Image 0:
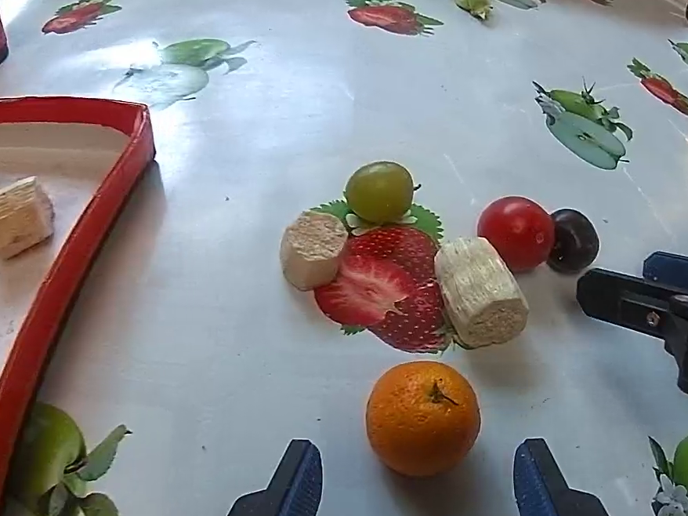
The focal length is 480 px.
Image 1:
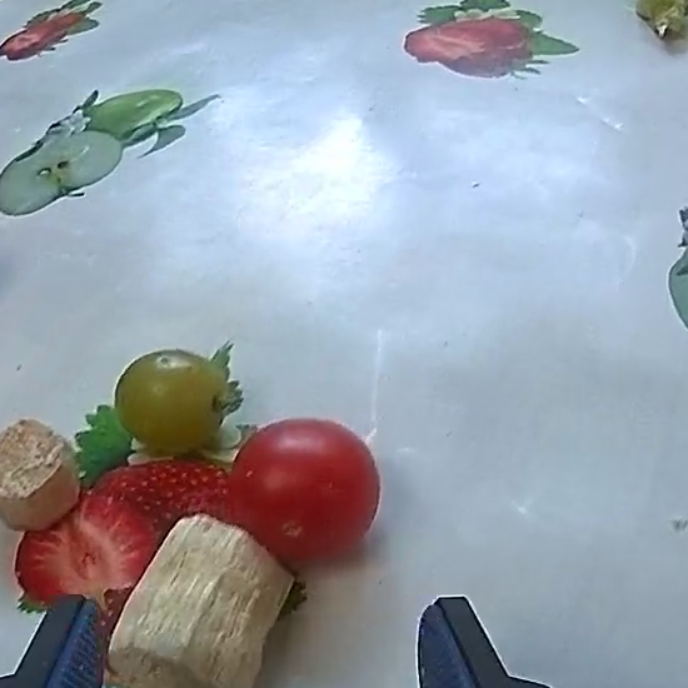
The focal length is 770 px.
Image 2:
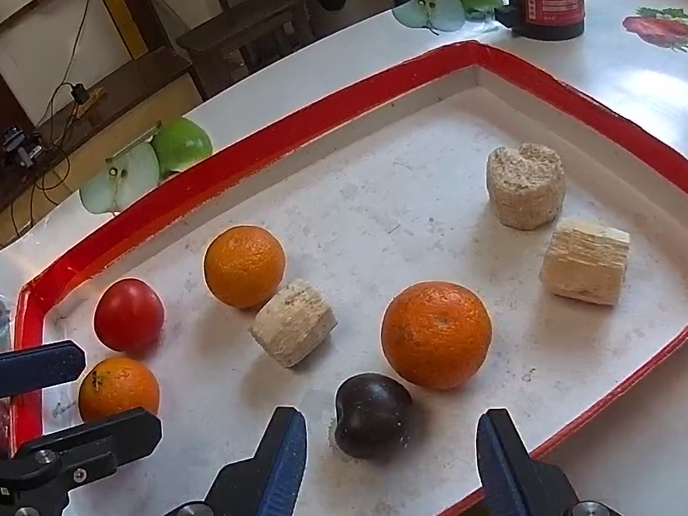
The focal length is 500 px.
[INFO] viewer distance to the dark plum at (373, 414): 149 millimeters.
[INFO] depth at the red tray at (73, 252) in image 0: 135 millimeters.
